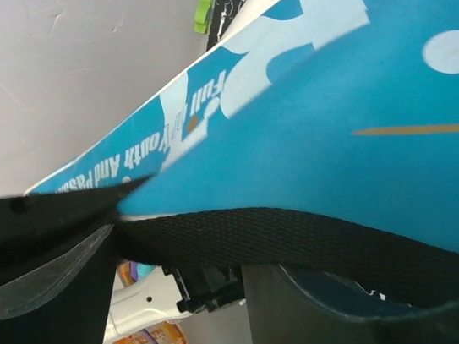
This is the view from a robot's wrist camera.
The sideways correction needed to align the end effector with the black strap is 63 millimeters to the right.
